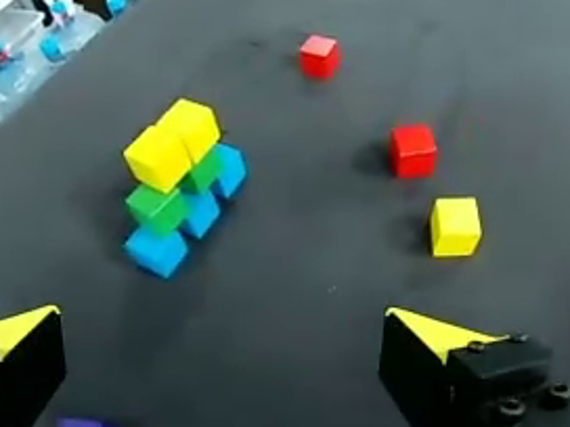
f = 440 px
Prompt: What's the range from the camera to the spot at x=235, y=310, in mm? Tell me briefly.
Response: Roughly 309 millimetres.

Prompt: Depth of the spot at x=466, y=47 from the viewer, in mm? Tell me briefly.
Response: Looks like 438 millimetres.

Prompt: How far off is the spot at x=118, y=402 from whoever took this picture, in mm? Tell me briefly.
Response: 274 millimetres from the camera.

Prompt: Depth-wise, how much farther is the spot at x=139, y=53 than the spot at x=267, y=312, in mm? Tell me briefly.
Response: The spot at x=139, y=53 is farther by 206 millimetres.

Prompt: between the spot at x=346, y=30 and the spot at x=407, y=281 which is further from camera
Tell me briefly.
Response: Looks like the spot at x=346, y=30.

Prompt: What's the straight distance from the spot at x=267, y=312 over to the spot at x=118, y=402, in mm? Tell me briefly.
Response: ~124 millimetres

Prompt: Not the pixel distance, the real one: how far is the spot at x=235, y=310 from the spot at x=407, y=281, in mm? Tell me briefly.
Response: I'd say 123 millimetres.

